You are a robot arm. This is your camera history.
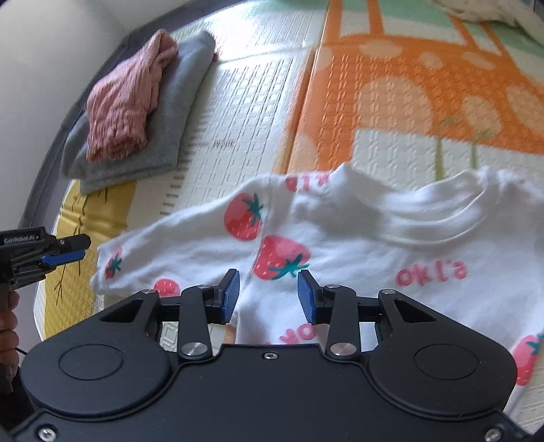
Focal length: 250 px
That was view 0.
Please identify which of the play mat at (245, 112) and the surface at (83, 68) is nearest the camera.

play mat at (245, 112)

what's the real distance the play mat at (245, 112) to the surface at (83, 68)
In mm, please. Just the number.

1599

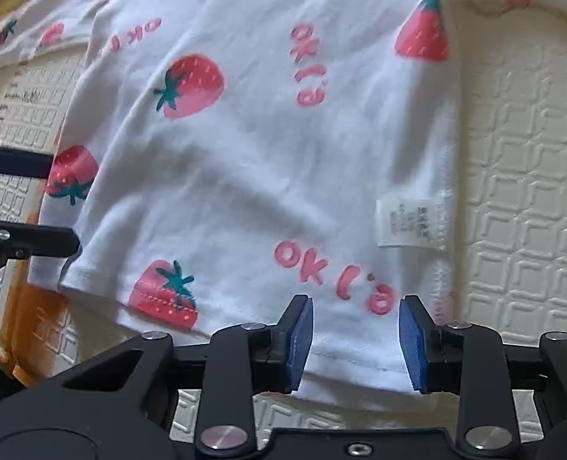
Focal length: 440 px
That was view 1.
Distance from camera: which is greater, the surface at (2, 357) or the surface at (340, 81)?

surface at (2, 357)

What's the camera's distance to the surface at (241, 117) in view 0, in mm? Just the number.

271

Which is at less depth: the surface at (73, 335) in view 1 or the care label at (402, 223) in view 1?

care label at (402, 223) in view 1

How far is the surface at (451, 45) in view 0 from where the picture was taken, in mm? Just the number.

225

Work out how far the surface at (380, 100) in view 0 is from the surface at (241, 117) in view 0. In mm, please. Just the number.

151

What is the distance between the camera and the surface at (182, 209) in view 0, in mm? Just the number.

250

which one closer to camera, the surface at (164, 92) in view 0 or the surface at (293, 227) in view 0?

surface at (293, 227) in view 0

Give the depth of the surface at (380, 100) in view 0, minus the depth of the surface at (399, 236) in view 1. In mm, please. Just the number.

41

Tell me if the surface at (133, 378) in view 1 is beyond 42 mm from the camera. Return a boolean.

True

